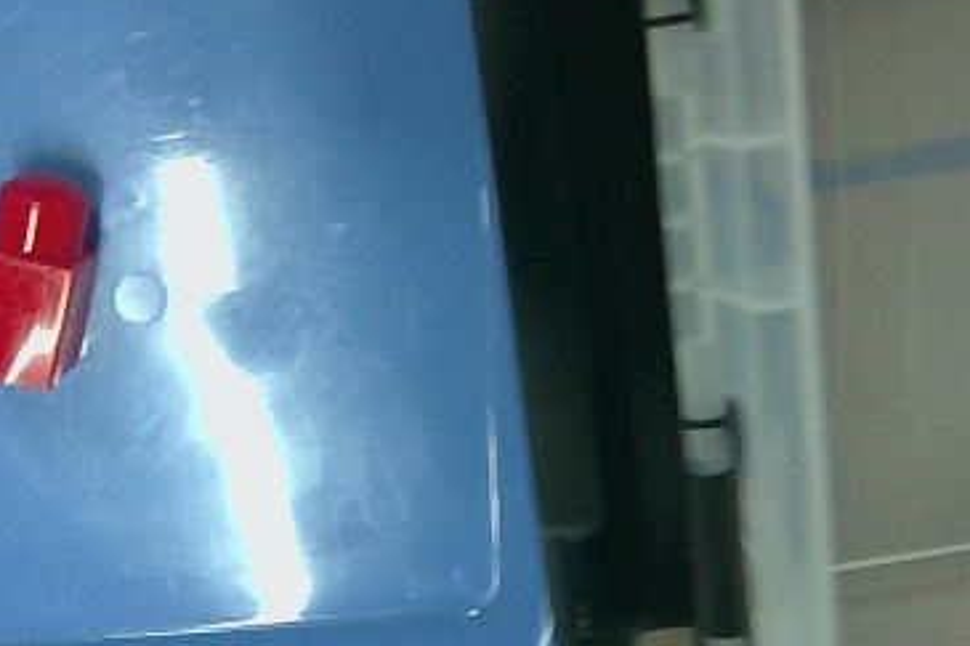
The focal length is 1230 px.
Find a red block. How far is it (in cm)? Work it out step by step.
Pixel: (33, 269)
Edge pixels: (9, 384), (46, 180)
Span in the image = √((46 - 9)² + (384 - 180)²) = 207 px
Physical span ≈ 6.0 cm
Depth = focal length × physical span / span in the image = 1230 × 6.0 / 207 = 35.7 cm
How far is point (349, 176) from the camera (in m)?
0.37
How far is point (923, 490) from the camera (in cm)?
39.5
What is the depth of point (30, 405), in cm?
39.2
